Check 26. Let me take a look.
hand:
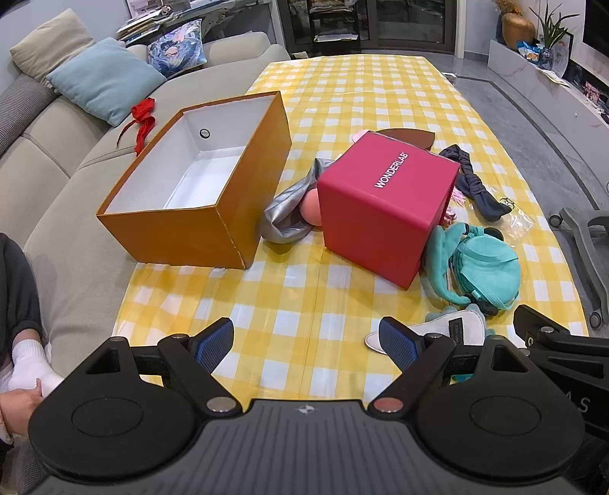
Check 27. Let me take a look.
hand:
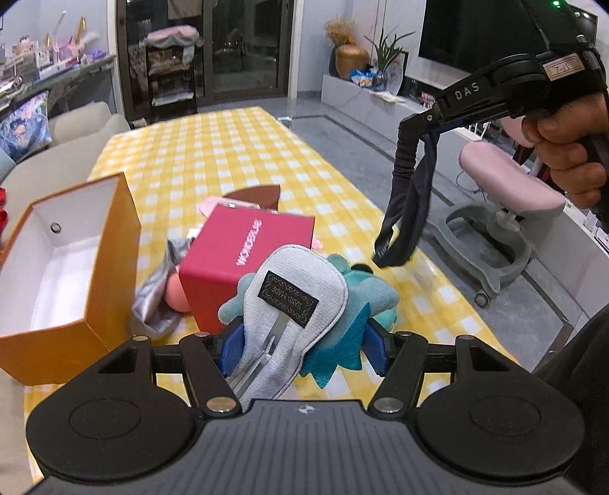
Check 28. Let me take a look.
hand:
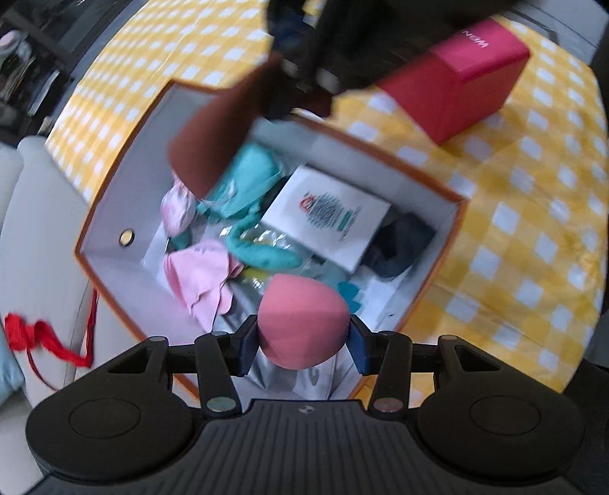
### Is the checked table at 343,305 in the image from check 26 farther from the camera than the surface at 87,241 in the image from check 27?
no

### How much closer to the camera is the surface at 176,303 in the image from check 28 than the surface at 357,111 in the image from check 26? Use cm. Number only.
28.0

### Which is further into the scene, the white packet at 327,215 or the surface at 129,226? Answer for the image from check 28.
surface at 129,226

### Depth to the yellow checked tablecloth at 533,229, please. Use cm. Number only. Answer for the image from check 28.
22.8

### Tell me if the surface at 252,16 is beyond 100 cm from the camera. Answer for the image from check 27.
yes

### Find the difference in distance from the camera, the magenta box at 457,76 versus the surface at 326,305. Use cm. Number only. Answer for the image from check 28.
3.1

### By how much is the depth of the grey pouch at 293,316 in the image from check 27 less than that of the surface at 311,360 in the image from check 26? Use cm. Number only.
15.5

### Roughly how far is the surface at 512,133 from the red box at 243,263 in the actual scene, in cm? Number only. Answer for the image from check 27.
119.0

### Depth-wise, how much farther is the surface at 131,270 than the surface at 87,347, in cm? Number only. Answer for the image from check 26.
7.4

